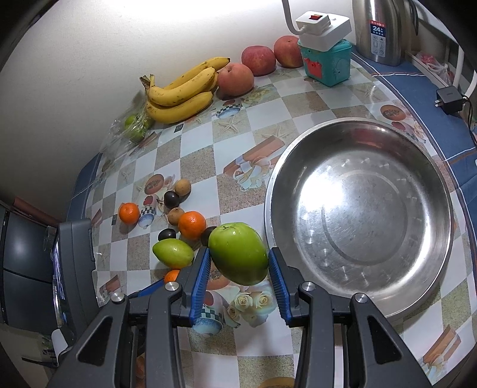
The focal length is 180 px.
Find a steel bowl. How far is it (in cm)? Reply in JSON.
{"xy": [358, 206], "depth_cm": 17.8}
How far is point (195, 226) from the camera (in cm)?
21.8
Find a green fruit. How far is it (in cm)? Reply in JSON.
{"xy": [237, 248], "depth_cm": 10.7}
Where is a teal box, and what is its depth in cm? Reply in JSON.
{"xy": [328, 67], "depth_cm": 21.4}
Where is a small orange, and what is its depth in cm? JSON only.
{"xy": [193, 224], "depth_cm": 21.8}
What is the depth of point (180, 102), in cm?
32.8
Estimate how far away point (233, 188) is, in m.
0.248
